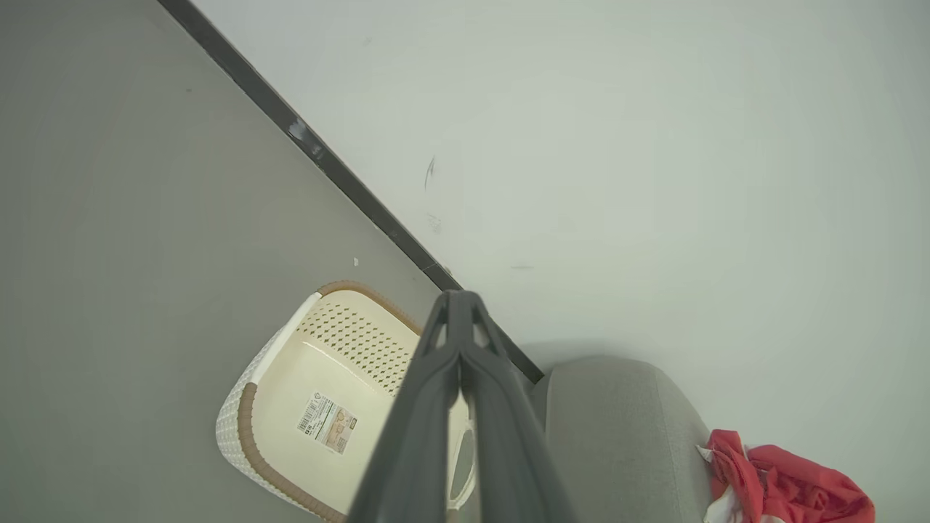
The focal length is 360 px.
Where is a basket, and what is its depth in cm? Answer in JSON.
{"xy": [308, 404], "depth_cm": 45.7}
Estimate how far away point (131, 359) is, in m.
0.341
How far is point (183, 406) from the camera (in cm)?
36.0
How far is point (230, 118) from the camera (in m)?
0.525
